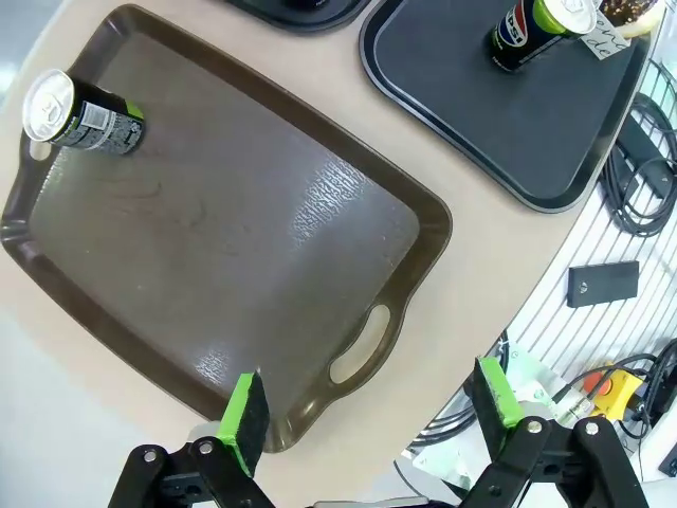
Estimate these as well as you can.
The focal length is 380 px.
Estimate the real-world distance between the point at (268, 141) and the point at (344, 205). -> 87 millimeters
What distance separates the point at (344, 205) from the camera? -> 328 millimeters
How far would I have to move to get from the point at (128, 344) to the point at (14, 295) in a straight line? -> 176 millimeters
How far is it from the point at (180, 252) over to the point at (253, 209)? -> 79 millimeters
the depth at the point at (128, 344)? -> 330 millimeters
Compute the depth of the point at (180, 252) in camera coordinates. -> 328 millimeters
Am I right that the point at (253, 209) is closer to the camera than the point at (93, 484), or not? -> Yes
How much distance separates the camera from the point at (268, 141)? -> 316 millimeters
